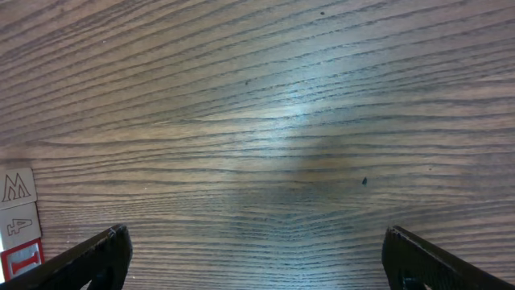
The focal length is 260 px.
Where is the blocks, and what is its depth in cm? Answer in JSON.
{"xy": [16, 187], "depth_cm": 21.2}
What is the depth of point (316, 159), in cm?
17.3
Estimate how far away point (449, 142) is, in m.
0.156
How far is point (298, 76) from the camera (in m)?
0.173
